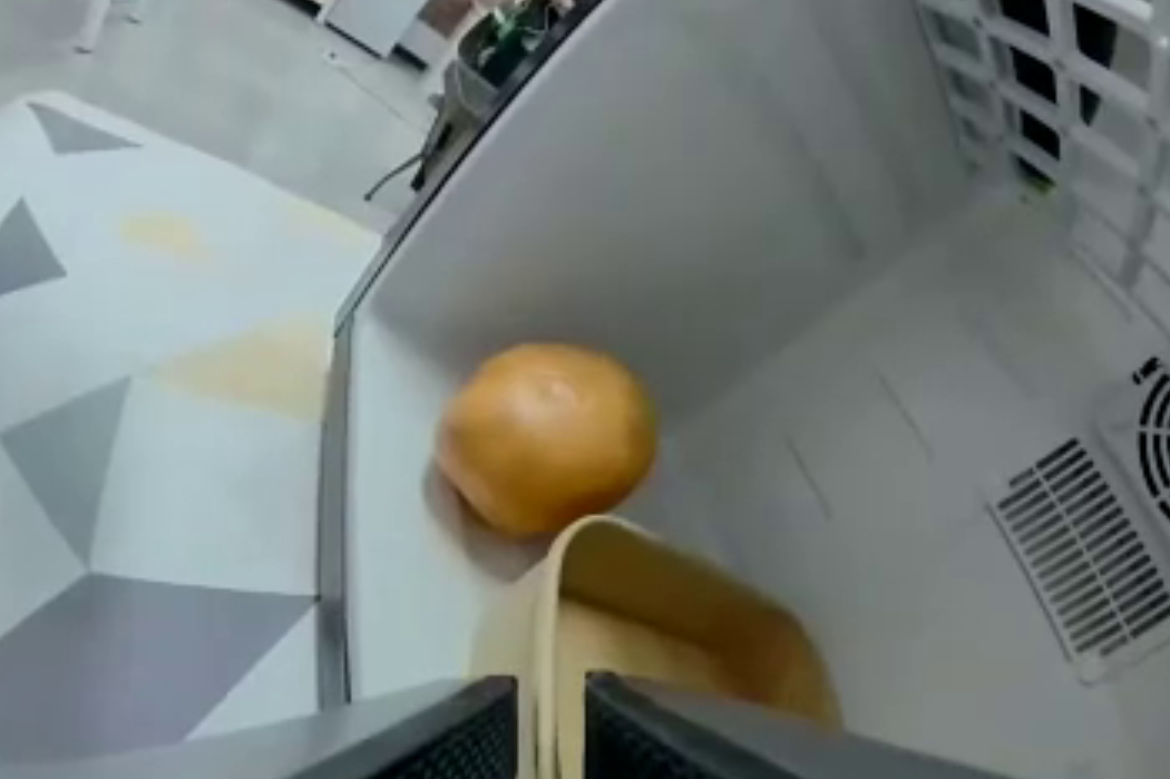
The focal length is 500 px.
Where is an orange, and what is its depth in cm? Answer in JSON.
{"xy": [553, 436], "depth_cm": 16.2}
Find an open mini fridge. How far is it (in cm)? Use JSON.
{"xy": [817, 242], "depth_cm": 21.8}
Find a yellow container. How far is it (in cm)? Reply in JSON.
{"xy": [723, 636], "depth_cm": 20.0}
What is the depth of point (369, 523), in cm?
15.8
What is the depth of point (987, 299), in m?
0.20
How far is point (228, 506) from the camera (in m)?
0.18
